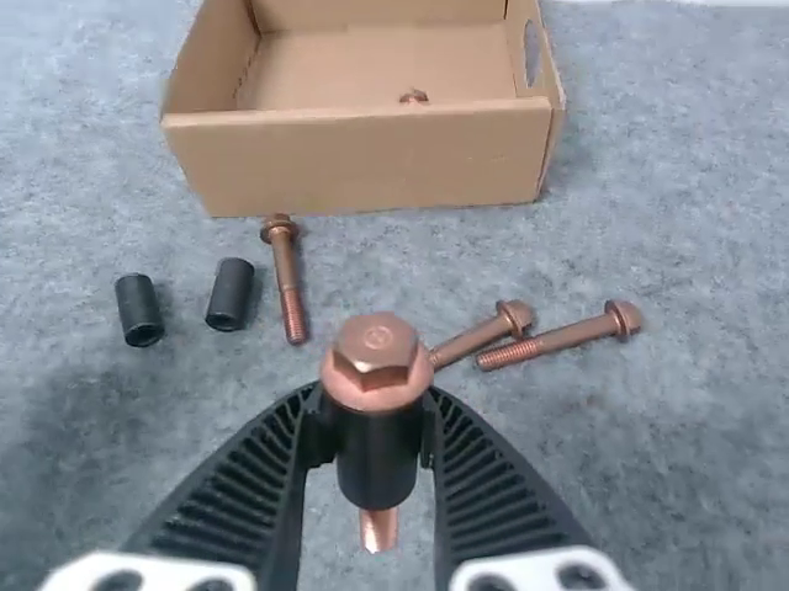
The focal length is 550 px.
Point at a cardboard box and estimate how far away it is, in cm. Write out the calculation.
Pixel: (286, 117)
Endpoints: (163, 108), (562, 108)
Size in the image = 562 − 163 = 399 px
Actual size ≈ 19.8 cm
Distance = focal length × actual size / size in the image = 550 × 19.8 / 399 = 27.3 cm
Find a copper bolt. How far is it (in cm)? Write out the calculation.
Pixel: (620, 320)
Endpoints: (497, 347), (640, 315)
Size in the image = √((640 − 497)² + (347 − 315)²) = 147 px
Actual size ≈ 6.6 cm
Distance = focal length × actual size / size in the image = 550 × 6.6 / 147 = 24.7 cm
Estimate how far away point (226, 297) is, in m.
0.268
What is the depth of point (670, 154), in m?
0.324
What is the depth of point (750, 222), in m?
0.294
